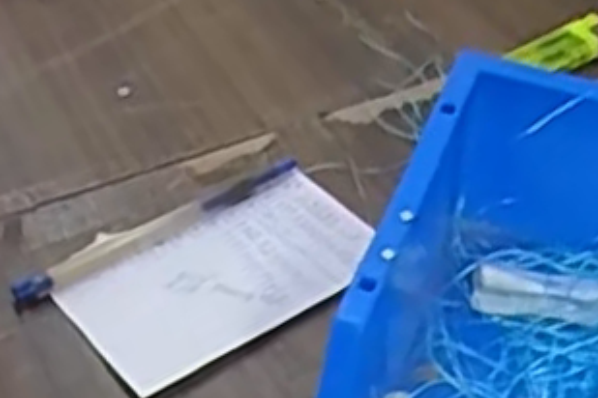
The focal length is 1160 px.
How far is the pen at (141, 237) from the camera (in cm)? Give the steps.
Edge pixels: (11, 303), (293, 161)
Real size across the view ≈ 13.0 cm
Apparent size = √((293 - 11)² + (303 - 161)²) = 316 px
Depth = focal length · real size / apparent size = 1160 · 13.0 / 316 = 47.7 cm
